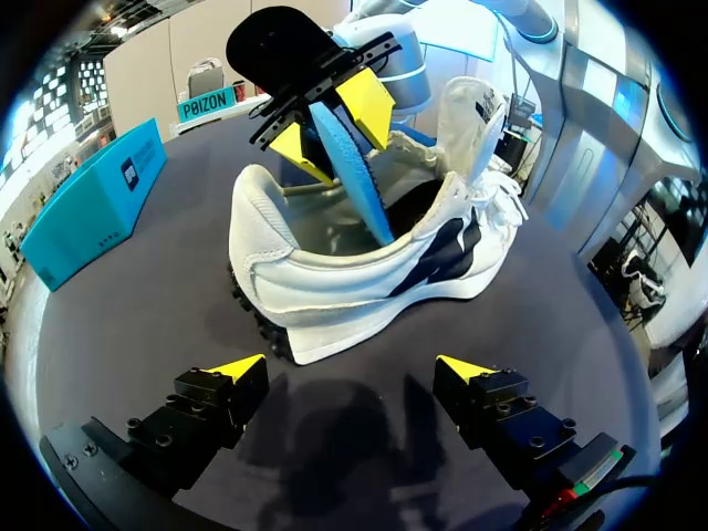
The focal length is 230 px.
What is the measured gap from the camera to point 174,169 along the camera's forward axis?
38.0 cm

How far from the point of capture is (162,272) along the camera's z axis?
0.203 meters

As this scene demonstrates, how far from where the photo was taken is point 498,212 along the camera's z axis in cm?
17.1

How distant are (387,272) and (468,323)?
112 millimetres

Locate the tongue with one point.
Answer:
(477, 110)

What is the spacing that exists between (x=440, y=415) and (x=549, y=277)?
0.223 metres

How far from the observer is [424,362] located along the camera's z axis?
0.160 meters

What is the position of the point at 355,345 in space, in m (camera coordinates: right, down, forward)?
(0.002, 0.056, 0.168)

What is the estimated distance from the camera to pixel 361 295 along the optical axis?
4.99 inches

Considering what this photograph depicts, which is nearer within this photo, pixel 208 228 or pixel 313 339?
pixel 313 339

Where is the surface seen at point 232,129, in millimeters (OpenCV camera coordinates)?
(-350, -412, 530)

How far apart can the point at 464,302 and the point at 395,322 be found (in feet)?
0.226

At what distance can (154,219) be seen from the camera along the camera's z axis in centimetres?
26.5

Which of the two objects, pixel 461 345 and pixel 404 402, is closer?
pixel 404 402

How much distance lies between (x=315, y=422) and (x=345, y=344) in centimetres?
6.0

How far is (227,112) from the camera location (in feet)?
3.601

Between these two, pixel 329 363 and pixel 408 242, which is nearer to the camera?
pixel 408 242

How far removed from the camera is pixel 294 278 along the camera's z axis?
10.4 cm
